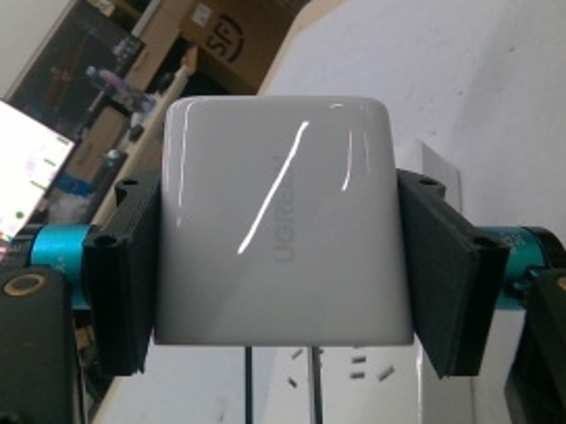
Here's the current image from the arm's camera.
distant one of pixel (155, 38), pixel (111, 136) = pixel (155, 38)
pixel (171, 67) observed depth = 8.3 ft
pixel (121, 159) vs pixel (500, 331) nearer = pixel (500, 331)
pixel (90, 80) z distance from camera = 5.6 ft
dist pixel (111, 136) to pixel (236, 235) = 6.7 ft
